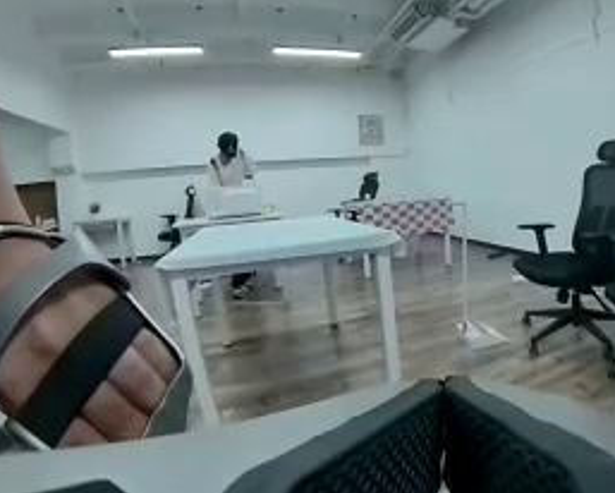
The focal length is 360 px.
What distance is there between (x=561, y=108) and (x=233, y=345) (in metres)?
3.332

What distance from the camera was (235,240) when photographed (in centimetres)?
156.7

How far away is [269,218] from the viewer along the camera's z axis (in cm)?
309.4

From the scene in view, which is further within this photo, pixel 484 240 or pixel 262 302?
pixel 484 240

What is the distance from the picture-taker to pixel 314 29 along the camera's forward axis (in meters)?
4.754

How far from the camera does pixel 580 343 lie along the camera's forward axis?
151.3cm

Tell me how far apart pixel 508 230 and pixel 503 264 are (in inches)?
23.51

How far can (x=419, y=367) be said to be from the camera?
1753 millimetres

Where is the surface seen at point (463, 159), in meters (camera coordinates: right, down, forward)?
(2.009, -1.159, 4.374)

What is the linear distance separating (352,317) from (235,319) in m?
0.929

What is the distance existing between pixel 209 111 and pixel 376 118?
2.725 meters

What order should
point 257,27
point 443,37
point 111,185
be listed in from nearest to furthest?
point 443,37, point 257,27, point 111,185

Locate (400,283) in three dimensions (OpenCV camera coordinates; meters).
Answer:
(0.832, 0.353, 3.262)

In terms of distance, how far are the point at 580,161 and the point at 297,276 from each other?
10.142 ft

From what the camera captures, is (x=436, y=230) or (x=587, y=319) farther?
(x=436, y=230)

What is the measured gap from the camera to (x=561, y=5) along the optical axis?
2287 mm

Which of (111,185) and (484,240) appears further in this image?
(111,185)

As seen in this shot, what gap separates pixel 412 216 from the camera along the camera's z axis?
137.53 inches

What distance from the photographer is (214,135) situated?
574.0cm

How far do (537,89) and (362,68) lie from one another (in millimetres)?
3518

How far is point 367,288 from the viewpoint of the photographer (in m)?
3.339

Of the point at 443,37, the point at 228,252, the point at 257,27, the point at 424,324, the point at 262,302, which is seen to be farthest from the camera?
the point at 257,27

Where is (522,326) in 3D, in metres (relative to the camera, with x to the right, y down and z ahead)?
(1.250, 0.527, 1.899)
